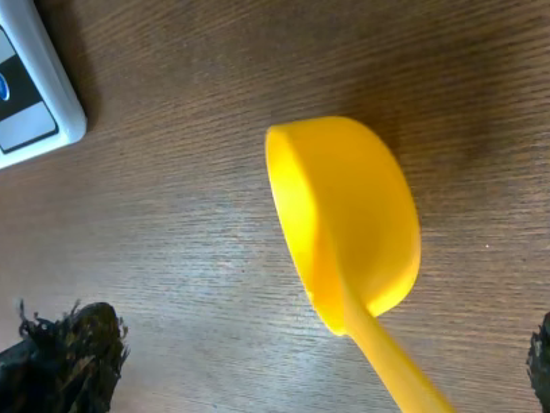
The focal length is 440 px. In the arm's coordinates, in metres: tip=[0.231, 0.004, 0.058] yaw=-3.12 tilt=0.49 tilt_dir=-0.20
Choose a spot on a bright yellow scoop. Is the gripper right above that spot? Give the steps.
Bright yellow scoop: pixel (345, 209)
Where the gripper would land: (376, 274)
Offset right in the picture ≈ -0.011 m
Offset up in the picture ≈ 0.015 m
Picture right, in the arm's axes = (cos(yaw), sin(yaw)) = (cos(-3.12), sin(-3.12)) = (-1.000, -0.022)
Picture up, in the arm's axes = (-sin(yaw), cos(yaw)) = (0.022, -1.000)
Move = offset right * picture right + offset up * picture up = -0.011 * (-1.000, -0.022) + 0.015 * (0.022, -1.000) = (0.011, -0.015) m
New position = tip + move = (0.231, 0.004) + (0.011, -0.015) = (0.242, -0.011) m
Distance to move = sqrt(0.011^2 + (-0.015)^2) = 0.019 m
Lined up (within 0.02 m)? 0.019 < 0.02, so yes
